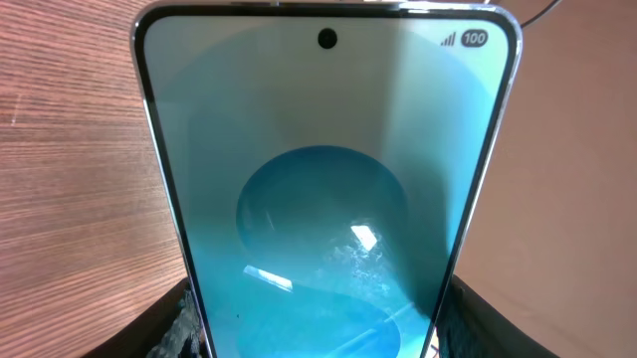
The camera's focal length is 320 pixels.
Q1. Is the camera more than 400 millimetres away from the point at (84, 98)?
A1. no

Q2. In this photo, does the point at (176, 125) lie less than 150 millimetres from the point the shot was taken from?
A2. yes

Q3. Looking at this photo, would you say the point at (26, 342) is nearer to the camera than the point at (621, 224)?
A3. yes

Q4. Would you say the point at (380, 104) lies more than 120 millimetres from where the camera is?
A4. no

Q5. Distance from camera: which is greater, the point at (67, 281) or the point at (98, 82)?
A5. point at (67, 281)

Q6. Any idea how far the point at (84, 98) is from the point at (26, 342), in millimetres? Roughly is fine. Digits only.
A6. 193

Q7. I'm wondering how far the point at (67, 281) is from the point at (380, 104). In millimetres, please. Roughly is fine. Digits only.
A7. 275

